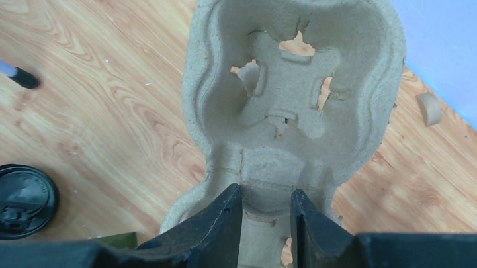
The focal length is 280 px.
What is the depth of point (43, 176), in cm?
35.9
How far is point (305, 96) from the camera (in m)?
0.175
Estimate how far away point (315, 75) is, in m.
0.172
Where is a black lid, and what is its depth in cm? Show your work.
Location: (28, 188)
Endpoints: (29, 167), (29, 235)
Size in pixels = 235 - 167 = 68 px
Physical size ≈ 8.5 cm
Distance from the camera = focal length * physical size / size in pixels = 280 * 8.5 / 68 = 35.0 cm
